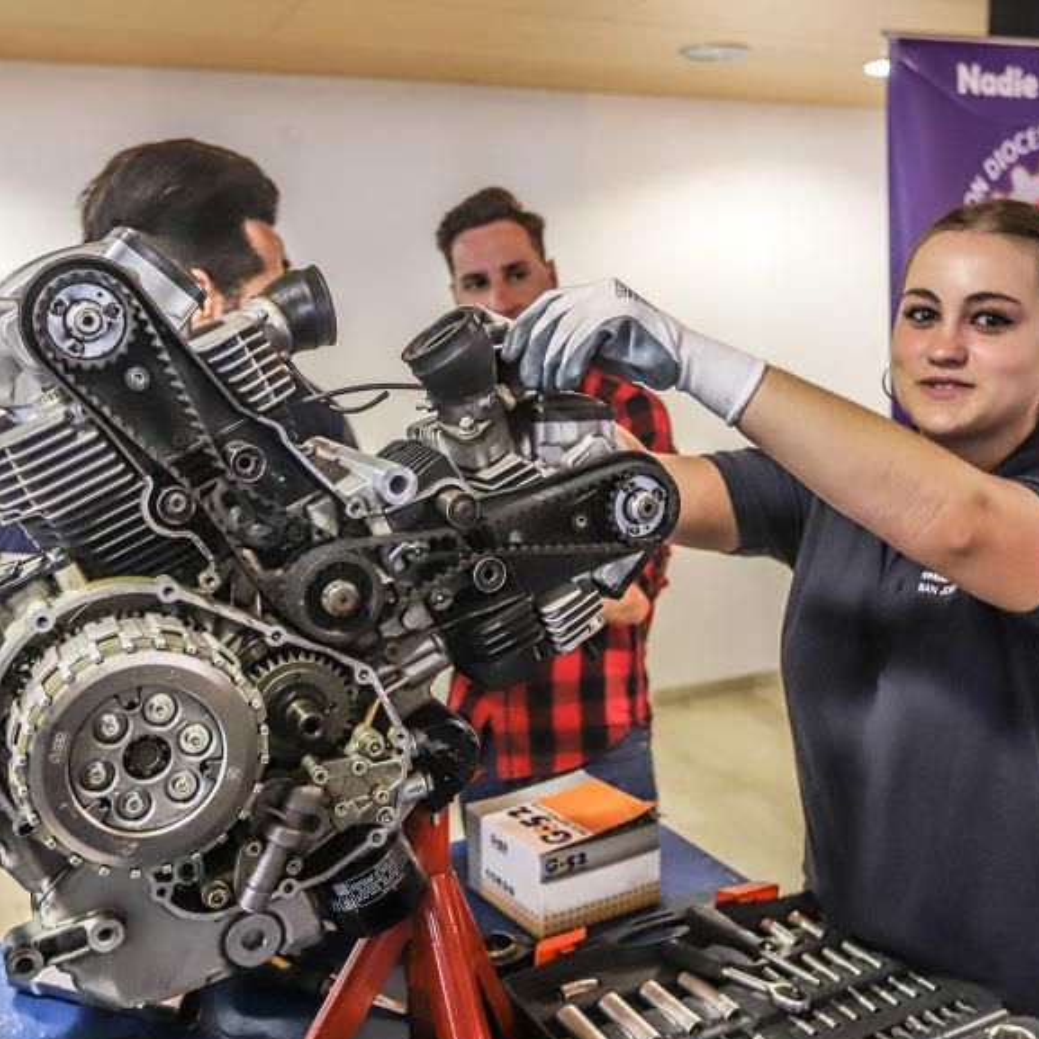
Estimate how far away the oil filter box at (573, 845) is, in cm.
161.3
